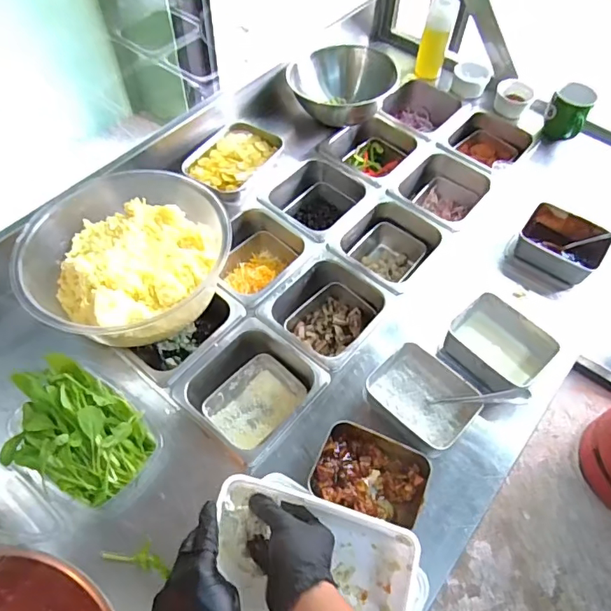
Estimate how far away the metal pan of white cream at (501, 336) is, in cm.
71.9
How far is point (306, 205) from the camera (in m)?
0.89
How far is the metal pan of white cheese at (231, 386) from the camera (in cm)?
74.2
